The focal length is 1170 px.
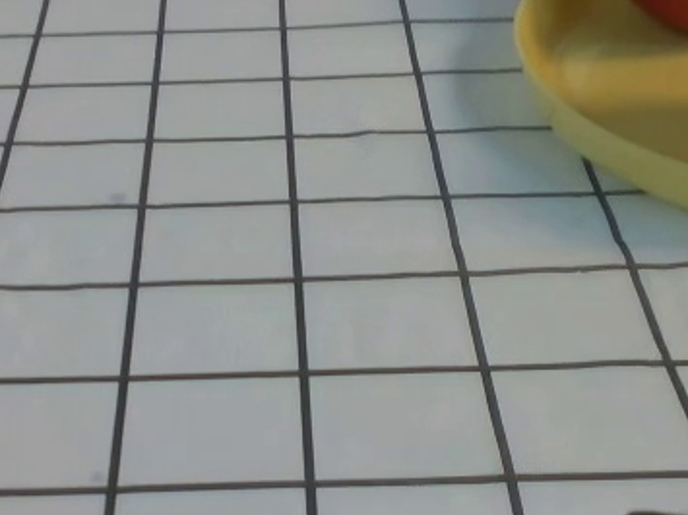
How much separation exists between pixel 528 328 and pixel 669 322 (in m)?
0.038

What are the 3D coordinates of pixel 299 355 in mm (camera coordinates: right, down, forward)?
(-12, 27, 322)

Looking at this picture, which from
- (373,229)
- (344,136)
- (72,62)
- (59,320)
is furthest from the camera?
(72,62)

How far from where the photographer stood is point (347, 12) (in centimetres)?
48.9

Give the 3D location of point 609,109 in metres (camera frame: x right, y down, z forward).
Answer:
(0.091, -0.051, 0.422)

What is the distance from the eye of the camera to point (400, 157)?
1.320ft

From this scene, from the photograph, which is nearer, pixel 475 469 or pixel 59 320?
pixel 475 469

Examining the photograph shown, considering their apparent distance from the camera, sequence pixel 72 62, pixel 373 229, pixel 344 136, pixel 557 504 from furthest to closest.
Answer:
pixel 72 62 > pixel 344 136 > pixel 373 229 > pixel 557 504

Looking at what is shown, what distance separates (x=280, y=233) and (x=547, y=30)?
0.470 feet

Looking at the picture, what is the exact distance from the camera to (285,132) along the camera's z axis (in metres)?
0.416

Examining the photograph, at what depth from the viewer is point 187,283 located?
0.349 m

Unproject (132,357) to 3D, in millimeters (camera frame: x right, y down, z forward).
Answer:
(-59, 28, 322)

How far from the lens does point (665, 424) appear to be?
0.988ft

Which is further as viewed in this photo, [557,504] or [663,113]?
[663,113]

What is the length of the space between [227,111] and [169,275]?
0.098 metres

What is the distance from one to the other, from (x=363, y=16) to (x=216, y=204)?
14.0cm

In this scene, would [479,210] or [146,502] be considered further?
[479,210]

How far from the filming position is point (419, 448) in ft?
0.966

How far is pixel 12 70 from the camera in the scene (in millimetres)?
455

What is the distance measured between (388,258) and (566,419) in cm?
8.1

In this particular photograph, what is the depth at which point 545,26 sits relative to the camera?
44.6 cm

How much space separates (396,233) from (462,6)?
157mm

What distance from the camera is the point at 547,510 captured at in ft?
0.913
